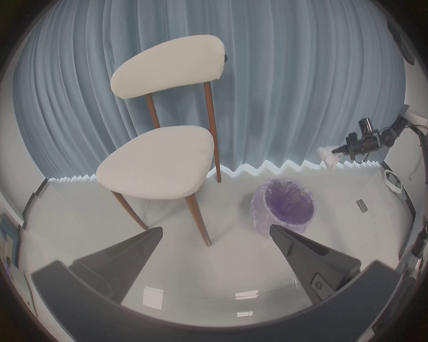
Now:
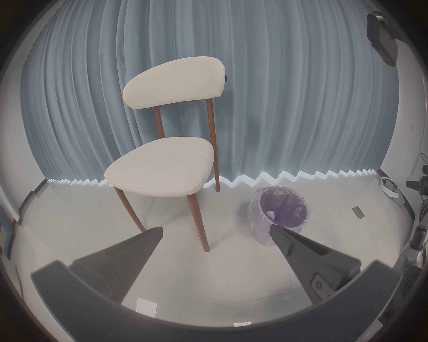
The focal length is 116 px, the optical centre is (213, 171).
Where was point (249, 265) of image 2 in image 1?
[251, 260]
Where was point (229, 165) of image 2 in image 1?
[230, 154]
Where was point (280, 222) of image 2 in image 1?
[285, 218]
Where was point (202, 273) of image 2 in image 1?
[204, 269]
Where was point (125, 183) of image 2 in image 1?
[116, 184]
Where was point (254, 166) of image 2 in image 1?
[257, 155]
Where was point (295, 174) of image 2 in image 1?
[299, 164]
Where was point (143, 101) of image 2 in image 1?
[133, 89]
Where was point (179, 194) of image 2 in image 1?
[175, 196]
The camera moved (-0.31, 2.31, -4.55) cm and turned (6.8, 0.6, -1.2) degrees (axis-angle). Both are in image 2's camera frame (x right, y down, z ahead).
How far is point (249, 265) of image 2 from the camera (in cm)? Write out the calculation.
Match in image 1: (251, 260)
Lens distortion: too large to triangulate
Depth by eye ≈ 43.0 cm
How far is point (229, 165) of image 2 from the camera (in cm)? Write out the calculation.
Match in image 1: (230, 154)
Lens distortion: small
Corrected for the turn = (230, 154) rotated by (-6.8, -0.6, 1.2) degrees = (229, 168)
Disparity in y = 168 − 165 = 3 px, too small to triangulate
Depth by eye ≈ 81.0 cm
